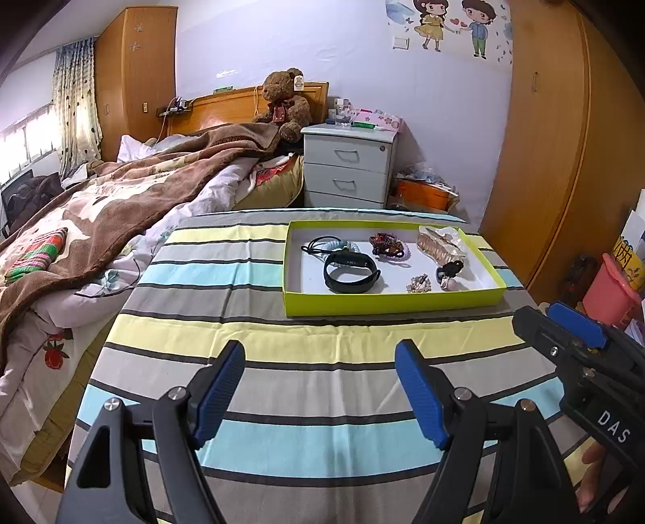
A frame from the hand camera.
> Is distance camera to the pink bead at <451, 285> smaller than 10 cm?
no
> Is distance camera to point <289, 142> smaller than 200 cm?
yes
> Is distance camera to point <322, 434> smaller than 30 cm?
yes
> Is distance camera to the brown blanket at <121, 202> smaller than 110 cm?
yes
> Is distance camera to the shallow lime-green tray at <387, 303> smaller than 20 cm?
no
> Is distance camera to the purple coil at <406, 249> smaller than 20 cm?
no
